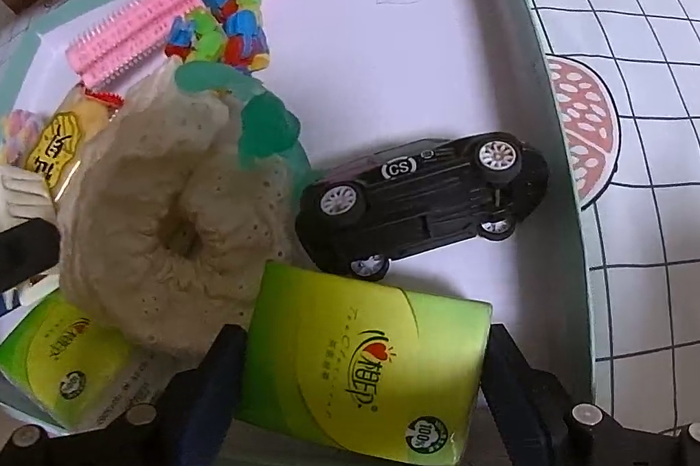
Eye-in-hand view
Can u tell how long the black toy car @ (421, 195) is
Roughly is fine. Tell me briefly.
The longest measurement of the black toy car @ (421, 195) is around 73 millimetres.
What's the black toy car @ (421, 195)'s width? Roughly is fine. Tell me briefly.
Measured across, the black toy car @ (421, 195) comes to 32 millimetres.
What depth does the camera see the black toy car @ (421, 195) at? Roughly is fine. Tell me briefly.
Measured from the camera, the black toy car @ (421, 195) is 112 millimetres away.
